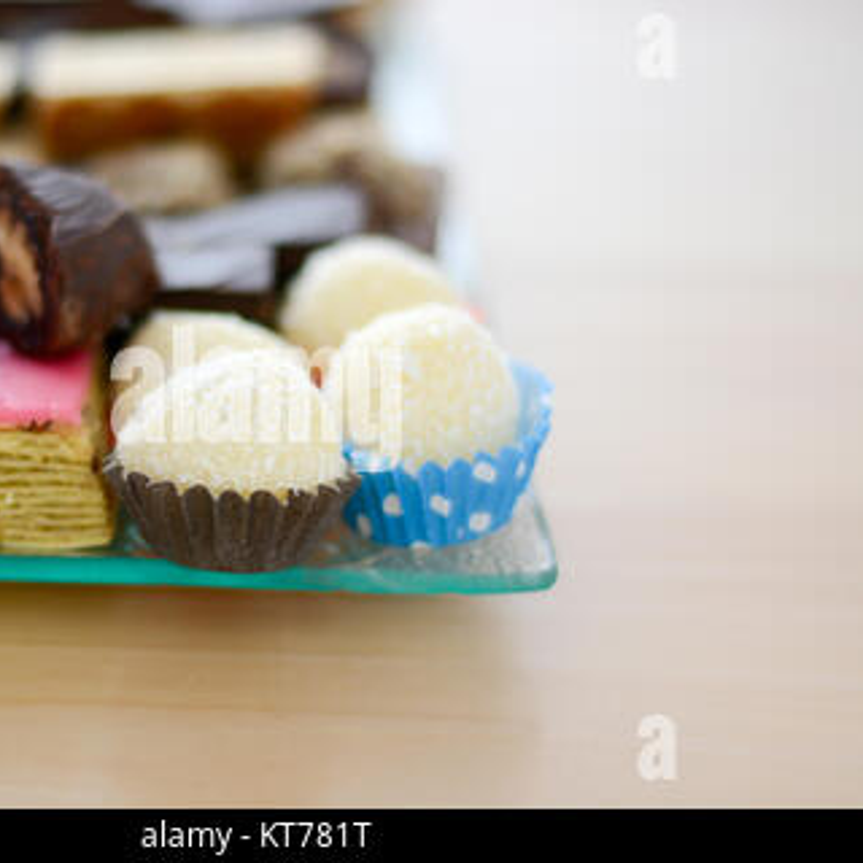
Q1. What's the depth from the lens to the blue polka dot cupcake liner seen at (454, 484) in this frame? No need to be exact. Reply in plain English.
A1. Along the camera's viewing axis, the blue polka dot cupcake liner seen at (454, 484) is 29 centimetres out.

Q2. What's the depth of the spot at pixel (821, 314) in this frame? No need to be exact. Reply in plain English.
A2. Along the camera's viewing axis, the spot at pixel (821, 314) is 39 centimetres out.

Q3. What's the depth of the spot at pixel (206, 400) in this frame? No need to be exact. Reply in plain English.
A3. Along the camera's viewing axis, the spot at pixel (206, 400) is 29 centimetres out.

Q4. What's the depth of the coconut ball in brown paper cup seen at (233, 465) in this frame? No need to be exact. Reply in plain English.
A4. Along the camera's viewing axis, the coconut ball in brown paper cup seen at (233, 465) is 28 centimetres out.

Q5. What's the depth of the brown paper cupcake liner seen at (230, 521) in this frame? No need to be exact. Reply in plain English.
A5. Along the camera's viewing axis, the brown paper cupcake liner seen at (230, 521) is 28 centimetres out.

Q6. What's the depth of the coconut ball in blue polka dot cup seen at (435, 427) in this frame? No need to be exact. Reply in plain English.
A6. Along the camera's viewing axis, the coconut ball in blue polka dot cup seen at (435, 427) is 29 centimetres out.

